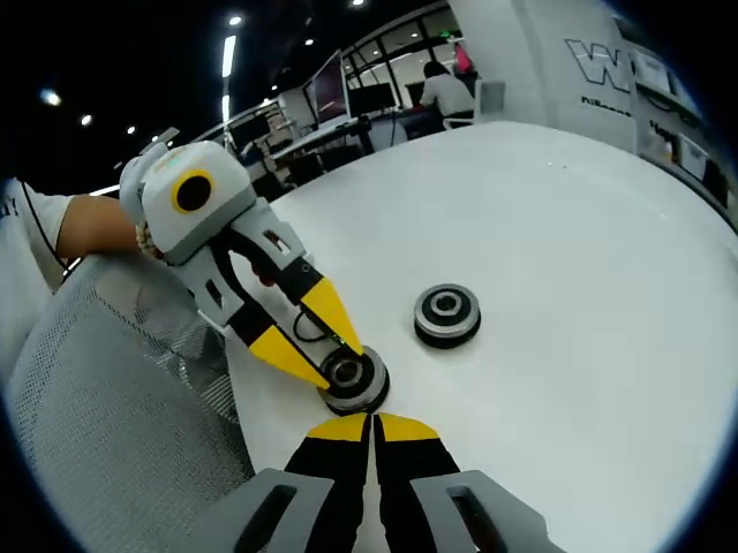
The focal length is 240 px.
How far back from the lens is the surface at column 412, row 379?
14 cm, roughly.
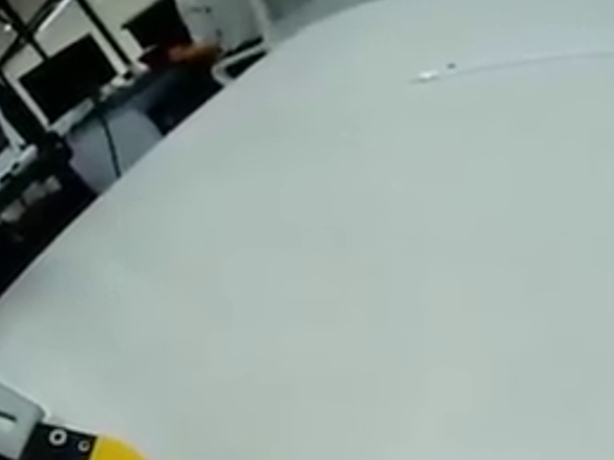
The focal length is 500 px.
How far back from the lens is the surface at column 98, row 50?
269 cm, roughly.
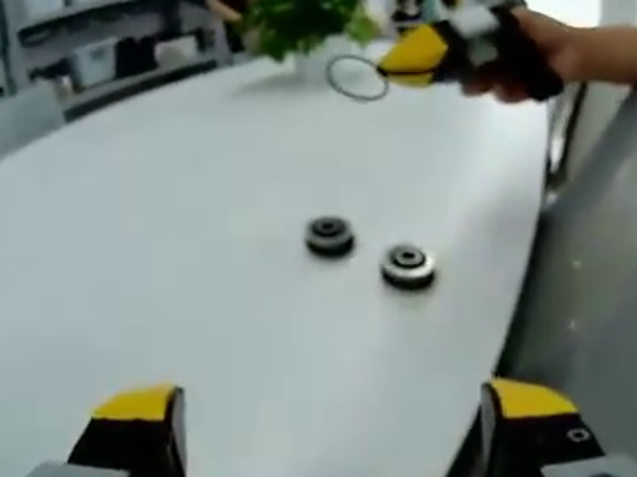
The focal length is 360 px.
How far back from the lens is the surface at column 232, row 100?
82 cm, roughly.
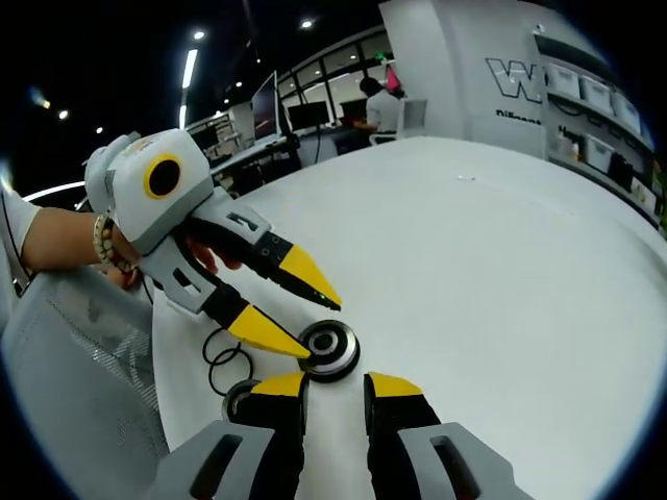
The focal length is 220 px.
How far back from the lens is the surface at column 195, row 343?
18 cm, roughly.
